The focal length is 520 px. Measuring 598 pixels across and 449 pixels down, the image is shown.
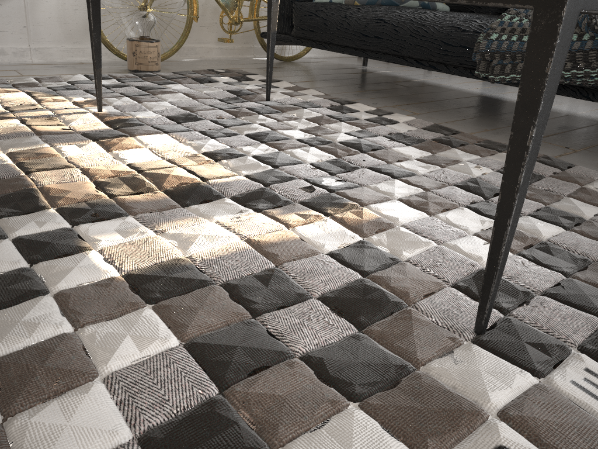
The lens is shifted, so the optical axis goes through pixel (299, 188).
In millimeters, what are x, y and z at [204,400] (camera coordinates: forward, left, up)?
(564, 103, -231)

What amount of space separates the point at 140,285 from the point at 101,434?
27 centimetres

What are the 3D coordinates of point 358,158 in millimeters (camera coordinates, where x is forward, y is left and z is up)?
(1470, -169, 88)

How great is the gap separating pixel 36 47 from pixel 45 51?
47mm

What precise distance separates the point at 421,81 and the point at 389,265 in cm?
243

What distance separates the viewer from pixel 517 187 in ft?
2.06

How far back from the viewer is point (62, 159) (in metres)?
1.25

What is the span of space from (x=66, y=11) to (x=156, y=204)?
2130 mm

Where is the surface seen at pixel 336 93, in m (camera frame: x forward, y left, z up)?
(2.52, -0.18, 0.47)

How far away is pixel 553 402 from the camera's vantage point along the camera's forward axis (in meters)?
0.59

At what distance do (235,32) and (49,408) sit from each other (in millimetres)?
2945

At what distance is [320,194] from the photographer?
1173 millimetres

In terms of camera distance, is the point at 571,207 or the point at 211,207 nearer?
the point at 211,207

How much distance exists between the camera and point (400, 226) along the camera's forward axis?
1049 millimetres

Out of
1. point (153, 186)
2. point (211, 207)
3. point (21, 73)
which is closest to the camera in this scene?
point (211, 207)

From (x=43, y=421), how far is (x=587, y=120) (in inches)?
97.3

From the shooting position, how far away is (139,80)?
2.34 m

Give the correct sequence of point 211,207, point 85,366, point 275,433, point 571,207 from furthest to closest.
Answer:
point 571,207, point 211,207, point 85,366, point 275,433

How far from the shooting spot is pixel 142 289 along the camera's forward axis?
2.47 ft

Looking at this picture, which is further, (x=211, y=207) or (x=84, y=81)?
(x=84, y=81)

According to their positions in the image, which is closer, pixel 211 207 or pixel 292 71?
pixel 211 207

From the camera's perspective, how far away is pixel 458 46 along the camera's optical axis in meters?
2.02

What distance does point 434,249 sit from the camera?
3.11ft
